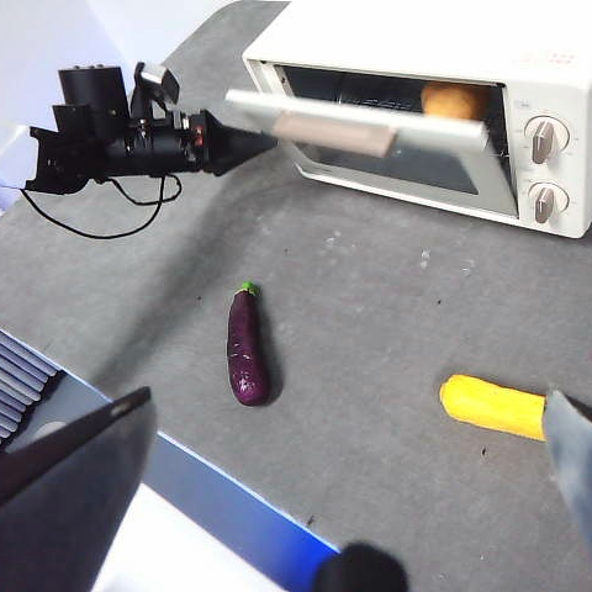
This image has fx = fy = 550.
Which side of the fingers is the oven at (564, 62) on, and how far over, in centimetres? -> Right: 16.2 centimetres
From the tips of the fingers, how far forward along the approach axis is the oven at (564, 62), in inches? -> 13.5 inches
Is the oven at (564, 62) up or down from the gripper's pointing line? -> Up
